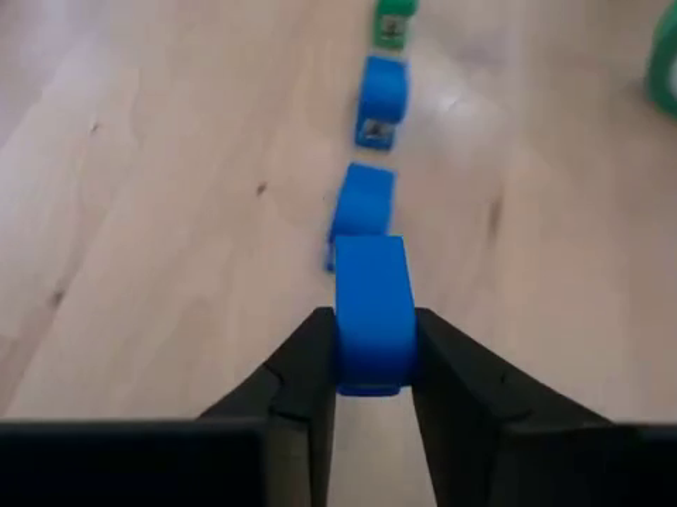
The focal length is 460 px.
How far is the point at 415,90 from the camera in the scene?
0.201 meters

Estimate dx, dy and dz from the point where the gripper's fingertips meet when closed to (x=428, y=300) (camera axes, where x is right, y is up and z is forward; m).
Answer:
(0.021, 0.002, 0.046)

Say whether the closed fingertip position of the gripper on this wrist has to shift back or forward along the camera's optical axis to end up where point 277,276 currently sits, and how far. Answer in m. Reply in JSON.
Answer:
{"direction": "forward", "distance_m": 0.044}

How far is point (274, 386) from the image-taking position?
0.067 m

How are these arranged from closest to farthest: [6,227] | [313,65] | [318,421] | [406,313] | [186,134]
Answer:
[318,421] → [406,313] → [6,227] → [186,134] → [313,65]

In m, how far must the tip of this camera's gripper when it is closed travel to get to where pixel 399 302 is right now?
0.012

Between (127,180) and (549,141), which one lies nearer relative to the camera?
(127,180)

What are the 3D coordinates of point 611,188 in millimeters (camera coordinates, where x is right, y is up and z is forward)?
(112, 27, 188)

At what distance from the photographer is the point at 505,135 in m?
0.195

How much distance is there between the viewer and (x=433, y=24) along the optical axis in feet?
0.735

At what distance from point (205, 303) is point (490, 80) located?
0.160 metres

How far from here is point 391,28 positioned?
8.20 inches

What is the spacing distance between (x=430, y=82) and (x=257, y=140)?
0.276 feet

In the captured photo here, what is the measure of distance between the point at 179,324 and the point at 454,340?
9.1cm

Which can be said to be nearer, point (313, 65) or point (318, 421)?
point (318, 421)

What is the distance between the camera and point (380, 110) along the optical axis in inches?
6.71

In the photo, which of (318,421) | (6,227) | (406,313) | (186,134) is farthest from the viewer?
(186,134)

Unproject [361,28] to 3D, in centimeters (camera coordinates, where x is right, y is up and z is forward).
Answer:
(1.1, 10.7, 21.6)

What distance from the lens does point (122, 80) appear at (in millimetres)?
186

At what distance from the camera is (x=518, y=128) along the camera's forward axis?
0.197 metres

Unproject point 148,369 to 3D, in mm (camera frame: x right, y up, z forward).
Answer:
(-56, -35, 135)

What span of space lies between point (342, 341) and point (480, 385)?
33 millimetres

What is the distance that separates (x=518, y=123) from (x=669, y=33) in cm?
6.7

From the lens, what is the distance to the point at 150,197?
0.162m

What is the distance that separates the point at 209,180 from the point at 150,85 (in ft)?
0.180

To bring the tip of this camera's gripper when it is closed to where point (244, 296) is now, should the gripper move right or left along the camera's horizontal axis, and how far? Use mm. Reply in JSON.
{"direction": "left", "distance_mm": 40}

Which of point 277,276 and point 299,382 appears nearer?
point 299,382
